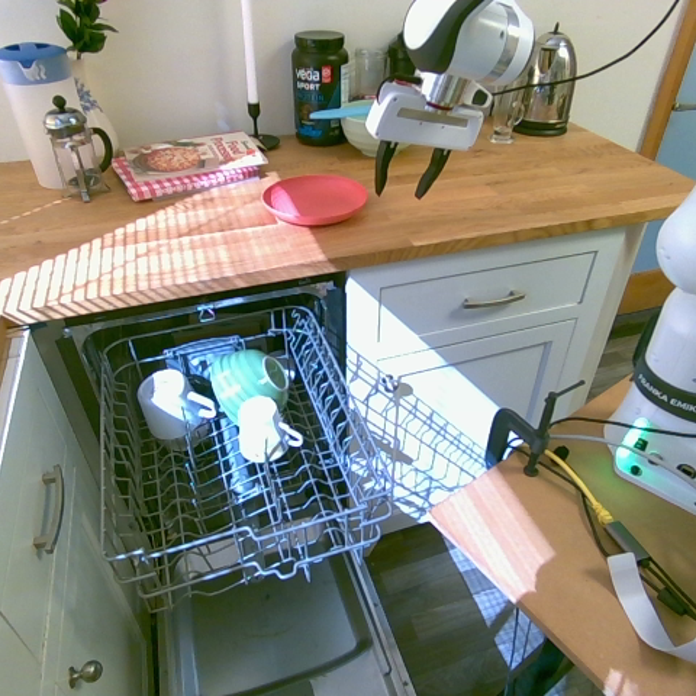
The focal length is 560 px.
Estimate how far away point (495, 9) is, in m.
0.704
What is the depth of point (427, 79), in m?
0.833
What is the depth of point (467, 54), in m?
0.710
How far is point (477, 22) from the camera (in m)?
0.691
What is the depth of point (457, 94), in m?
0.843
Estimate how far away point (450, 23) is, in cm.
67.0
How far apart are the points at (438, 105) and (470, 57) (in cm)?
14.6
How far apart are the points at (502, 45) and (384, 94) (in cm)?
18.5
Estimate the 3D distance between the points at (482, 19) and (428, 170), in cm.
29.3
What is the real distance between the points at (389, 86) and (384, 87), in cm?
0.7
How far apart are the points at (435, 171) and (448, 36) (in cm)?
29.4
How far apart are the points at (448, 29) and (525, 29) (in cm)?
12.0
